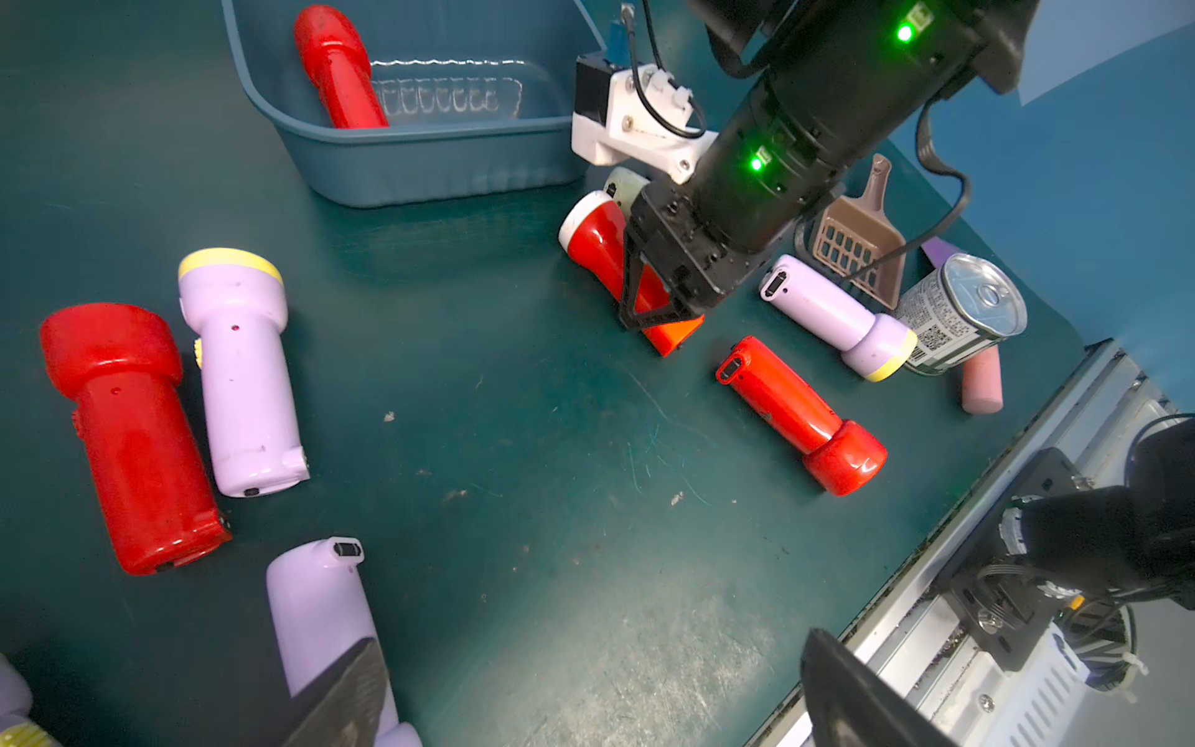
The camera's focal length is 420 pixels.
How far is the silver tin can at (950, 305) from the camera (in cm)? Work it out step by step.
Actual size ≈ 6.7 cm
Edges: (933, 271), (975, 353)
Size in pixels = √((975 − 933)² + (353 − 271)²) = 92 px
Distance from the camera = focal length × actual size ÷ size in pixels = 420 × 6.7 ÷ 92 = 30.6 cm
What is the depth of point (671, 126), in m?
0.21
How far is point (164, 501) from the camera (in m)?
0.18
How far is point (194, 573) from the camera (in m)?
0.20
